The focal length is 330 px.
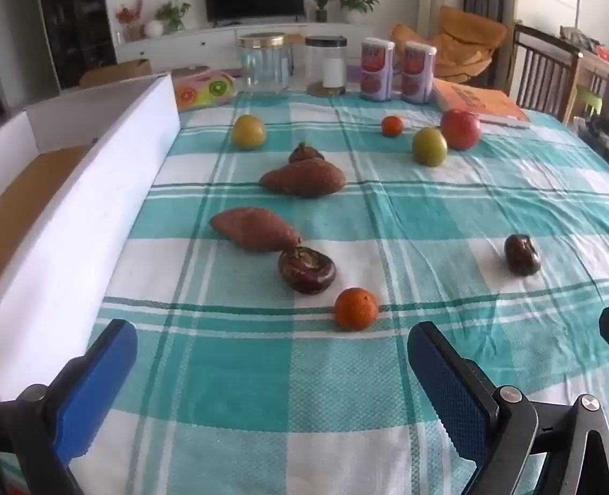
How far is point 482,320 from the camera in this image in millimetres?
244

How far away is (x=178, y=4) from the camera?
2195 millimetres

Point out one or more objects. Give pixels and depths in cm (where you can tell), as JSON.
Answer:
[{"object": "red apple", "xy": [461, 128], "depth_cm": 42.6}, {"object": "fruit-print pack", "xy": [201, 88], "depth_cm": 54.9}, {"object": "dark water chestnut", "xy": [306, 269]}, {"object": "small orange", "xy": [355, 309], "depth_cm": 22.9}, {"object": "tiny orange", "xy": [391, 125], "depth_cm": 46.6}, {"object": "green fruit", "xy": [429, 145], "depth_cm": 39.6}]

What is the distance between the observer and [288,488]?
0.159 meters

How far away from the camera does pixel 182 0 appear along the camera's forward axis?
218.3 cm

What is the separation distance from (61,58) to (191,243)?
3.591 metres

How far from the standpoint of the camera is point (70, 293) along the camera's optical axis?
0.652 ft

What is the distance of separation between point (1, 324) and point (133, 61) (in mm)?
3058

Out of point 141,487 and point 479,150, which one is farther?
point 479,150

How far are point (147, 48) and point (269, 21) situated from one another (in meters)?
1.136

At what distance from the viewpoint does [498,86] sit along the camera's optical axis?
2.050 metres

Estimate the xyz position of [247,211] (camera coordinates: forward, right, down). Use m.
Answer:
(0.286, -0.050, -0.032)

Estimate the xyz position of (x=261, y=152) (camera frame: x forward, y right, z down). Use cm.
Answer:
(43.3, -5.7, -12.8)

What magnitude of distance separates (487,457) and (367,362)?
174 millimetres

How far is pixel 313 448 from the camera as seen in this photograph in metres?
0.178

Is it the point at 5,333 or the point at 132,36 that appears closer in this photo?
the point at 5,333

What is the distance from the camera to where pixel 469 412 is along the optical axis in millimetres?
71

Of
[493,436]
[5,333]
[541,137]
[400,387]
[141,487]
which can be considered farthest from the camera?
[541,137]
